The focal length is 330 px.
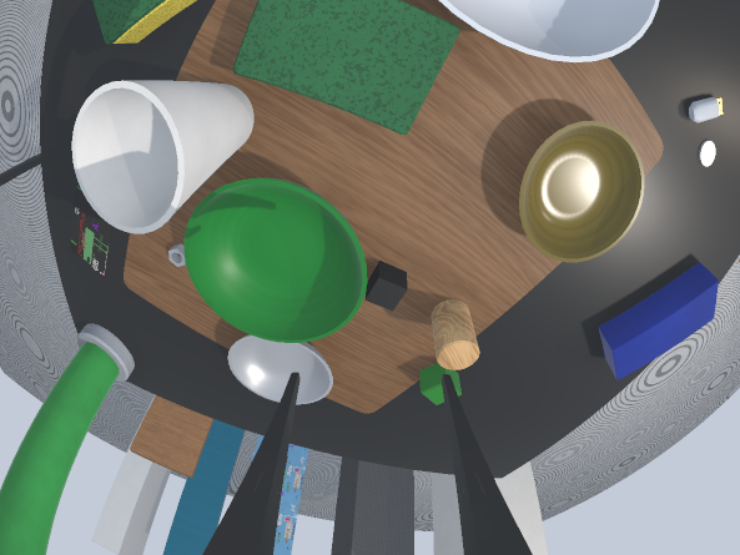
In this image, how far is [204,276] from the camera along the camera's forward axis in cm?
22.2

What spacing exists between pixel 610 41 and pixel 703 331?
2.503 m

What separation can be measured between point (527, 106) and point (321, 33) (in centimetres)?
12.8

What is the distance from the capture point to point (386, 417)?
0.360 meters

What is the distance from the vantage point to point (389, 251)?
235mm

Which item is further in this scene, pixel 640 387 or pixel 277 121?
pixel 640 387

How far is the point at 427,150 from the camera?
0.192 meters

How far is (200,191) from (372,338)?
0.609ft

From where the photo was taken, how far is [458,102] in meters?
0.173

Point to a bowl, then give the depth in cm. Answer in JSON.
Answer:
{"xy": [276, 260], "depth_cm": 24.0}

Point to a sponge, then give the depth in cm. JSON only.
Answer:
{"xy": [346, 49], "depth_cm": 13.0}

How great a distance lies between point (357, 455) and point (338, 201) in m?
0.373

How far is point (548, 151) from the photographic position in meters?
0.175

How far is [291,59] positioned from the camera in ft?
0.437

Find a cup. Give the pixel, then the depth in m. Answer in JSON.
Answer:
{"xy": [144, 149], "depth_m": 0.145}

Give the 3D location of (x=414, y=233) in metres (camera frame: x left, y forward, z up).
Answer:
(-0.031, 0.226, 0.030)

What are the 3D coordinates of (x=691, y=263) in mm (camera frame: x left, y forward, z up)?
(-318, 217, 15)

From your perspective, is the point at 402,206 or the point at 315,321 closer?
the point at 402,206

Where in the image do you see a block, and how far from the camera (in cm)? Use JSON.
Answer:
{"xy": [386, 286], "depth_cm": 22.5}

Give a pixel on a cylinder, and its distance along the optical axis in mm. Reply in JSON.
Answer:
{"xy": [454, 336], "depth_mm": 222}

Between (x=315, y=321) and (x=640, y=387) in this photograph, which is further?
(x=640, y=387)

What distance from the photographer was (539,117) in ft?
0.565

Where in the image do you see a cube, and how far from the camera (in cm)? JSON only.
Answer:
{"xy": [434, 382], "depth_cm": 28.2}
